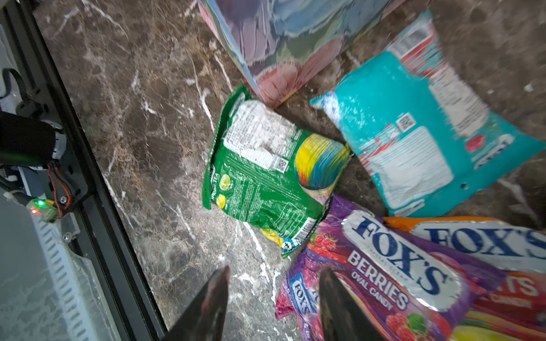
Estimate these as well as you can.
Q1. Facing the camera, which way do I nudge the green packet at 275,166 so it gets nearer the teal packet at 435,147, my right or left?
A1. Left

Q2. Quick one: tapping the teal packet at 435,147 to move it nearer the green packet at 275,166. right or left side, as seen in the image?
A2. Right

